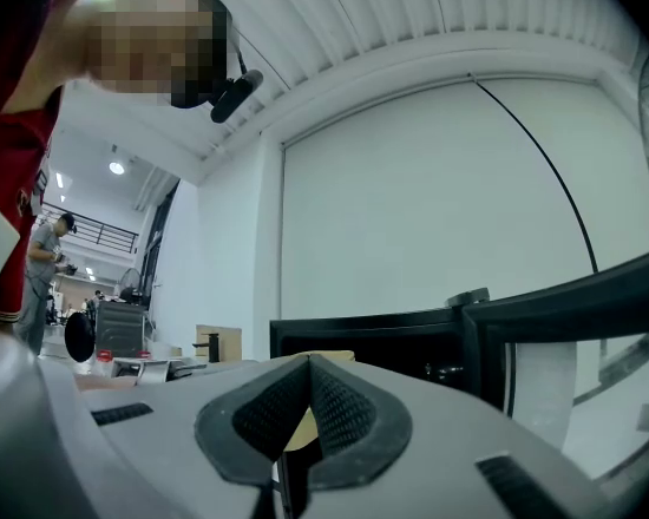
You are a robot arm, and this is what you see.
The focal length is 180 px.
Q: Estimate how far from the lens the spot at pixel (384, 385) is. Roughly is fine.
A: 0.07 m
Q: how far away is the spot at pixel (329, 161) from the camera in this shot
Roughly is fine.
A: 1.26 m
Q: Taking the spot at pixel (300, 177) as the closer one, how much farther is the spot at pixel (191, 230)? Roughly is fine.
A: 0.31 m
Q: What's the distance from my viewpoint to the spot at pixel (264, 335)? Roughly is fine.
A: 0.96 m
